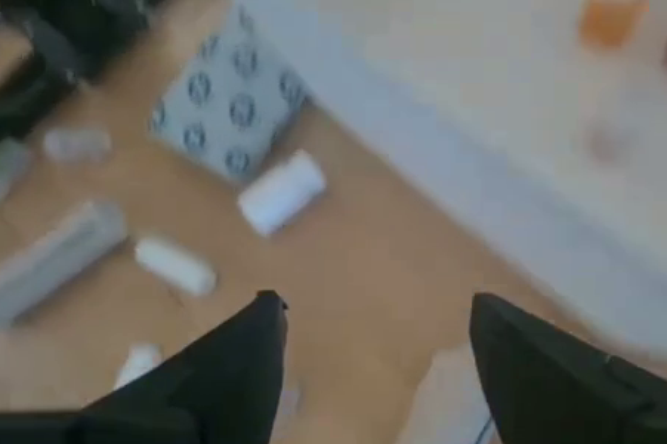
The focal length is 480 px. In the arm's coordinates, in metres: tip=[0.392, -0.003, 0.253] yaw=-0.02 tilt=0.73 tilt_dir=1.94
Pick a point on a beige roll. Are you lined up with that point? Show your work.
Beige roll: pixel (438, 418)
Spot straight below the gripper: (471, 361)
Offset right in the picture ≈ -0.021 m
Offset up in the picture ≈ -0.037 m
Picture right, in the arm's axes = (cos(yaw), sin(yaw)) = (cos(-0.02), sin(-0.02)) = (1.000, -0.020)
Picture up, in the arm's axes = (-sin(yaw), cos(yaw)) = (0.020, 1.000)
Move = offset right × picture right + offset up × picture up = -0.021 × (1.000, -0.020) + (-0.037) × (0.020, 1.000) = (-0.022, -0.037) m
Target = tip + move = (0.392, -0.003) + (-0.022, -0.037) = (0.370, -0.040) m
Length of the move = √((-0.022)² + (-0.037)²) = 0.043 m
Lined up (within 0.02 m)? 0.043 ≥ 0.02, so no
